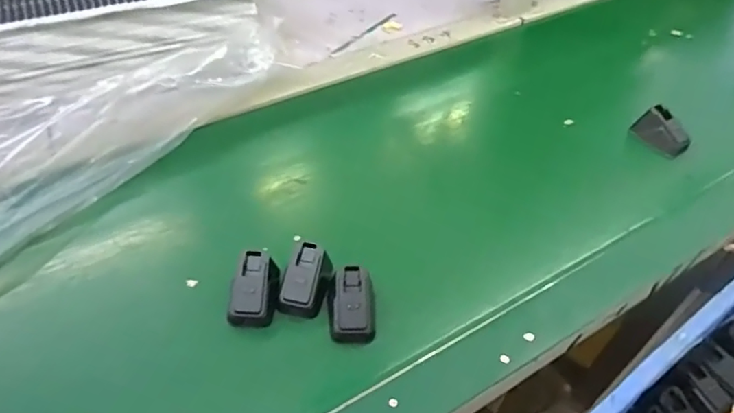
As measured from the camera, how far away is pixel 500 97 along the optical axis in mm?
1001

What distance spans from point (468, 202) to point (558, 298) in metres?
0.58

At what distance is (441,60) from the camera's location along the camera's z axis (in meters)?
0.91

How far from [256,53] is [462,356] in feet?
1.47

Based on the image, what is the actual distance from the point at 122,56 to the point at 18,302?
301 millimetres

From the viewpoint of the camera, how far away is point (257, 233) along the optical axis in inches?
35.38

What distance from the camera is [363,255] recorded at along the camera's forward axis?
3.542 feet

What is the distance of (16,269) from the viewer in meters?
0.56

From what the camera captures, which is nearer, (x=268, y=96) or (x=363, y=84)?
(x=268, y=96)

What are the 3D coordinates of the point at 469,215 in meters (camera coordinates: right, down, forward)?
(0.208, 0.017, 1.114)

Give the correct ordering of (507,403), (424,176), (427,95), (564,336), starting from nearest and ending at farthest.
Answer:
1. (564,336)
2. (427,95)
3. (424,176)
4. (507,403)

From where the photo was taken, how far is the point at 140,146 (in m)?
0.65

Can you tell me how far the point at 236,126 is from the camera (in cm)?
71.8

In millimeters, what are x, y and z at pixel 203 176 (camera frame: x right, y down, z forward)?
(-215, -39, 723)

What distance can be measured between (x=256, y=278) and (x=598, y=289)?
32.9 centimetres

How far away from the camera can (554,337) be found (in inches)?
20.34

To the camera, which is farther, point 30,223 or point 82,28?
point 82,28

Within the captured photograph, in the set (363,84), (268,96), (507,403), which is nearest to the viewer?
(268,96)

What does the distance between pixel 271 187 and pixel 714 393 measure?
63.4 centimetres

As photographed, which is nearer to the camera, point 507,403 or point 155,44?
point 155,44

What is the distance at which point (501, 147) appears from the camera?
106.7 centimetres

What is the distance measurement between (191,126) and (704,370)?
0.66 meters

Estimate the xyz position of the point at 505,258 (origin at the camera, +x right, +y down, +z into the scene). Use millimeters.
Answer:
(292, 111, 1160)
